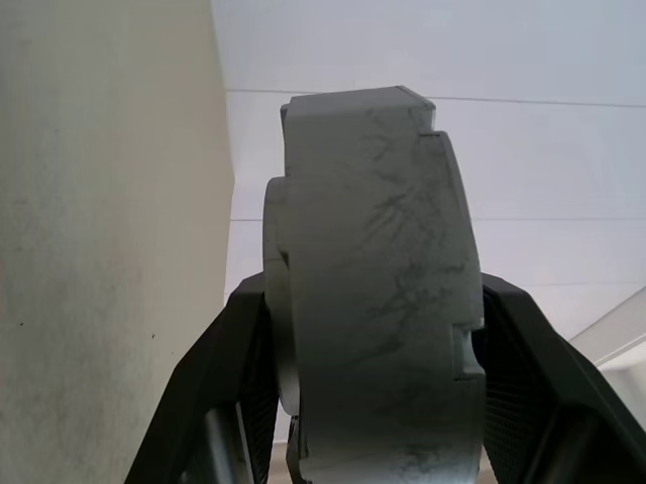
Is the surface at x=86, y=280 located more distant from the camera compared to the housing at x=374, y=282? Yes.
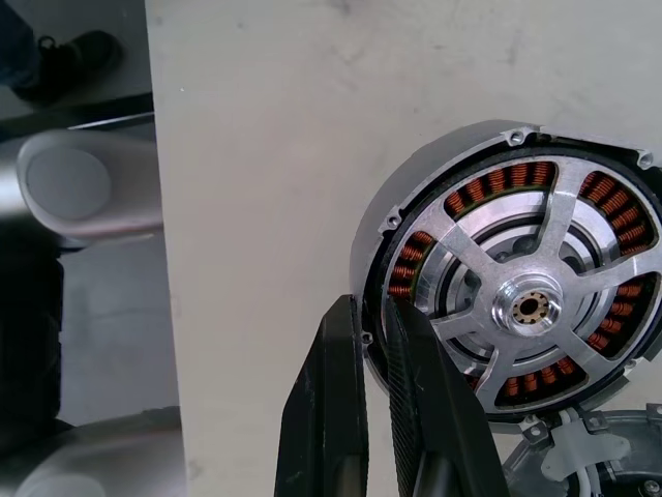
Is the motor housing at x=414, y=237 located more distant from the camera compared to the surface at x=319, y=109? No.
